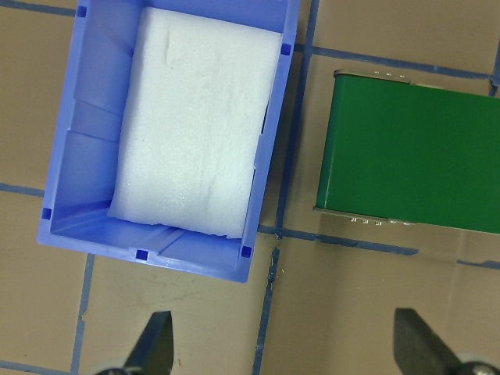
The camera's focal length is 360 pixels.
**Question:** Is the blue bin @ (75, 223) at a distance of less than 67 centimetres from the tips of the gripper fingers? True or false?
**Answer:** true

